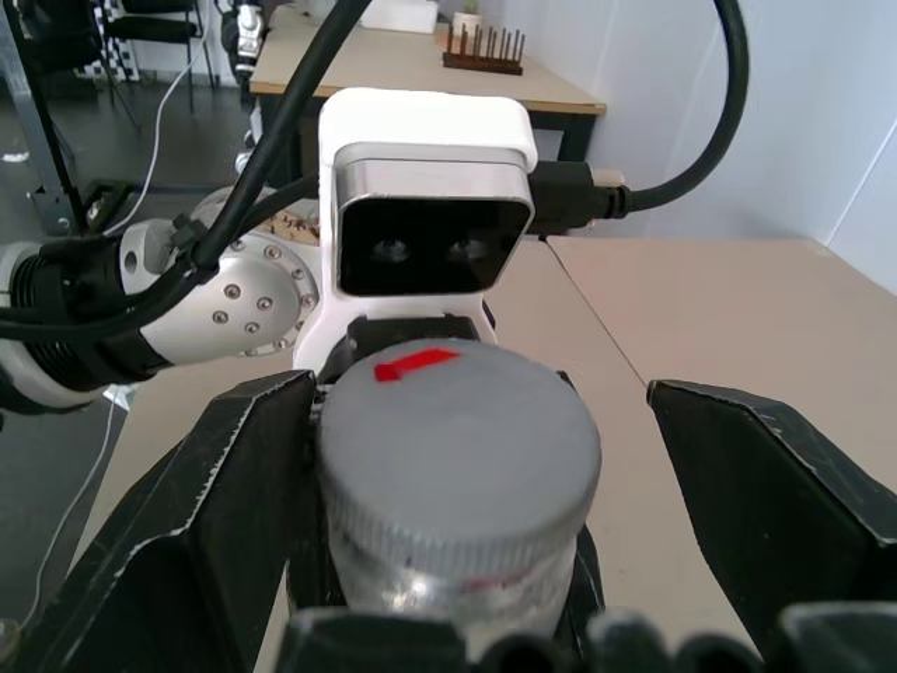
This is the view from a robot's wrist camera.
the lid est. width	4.3 cm
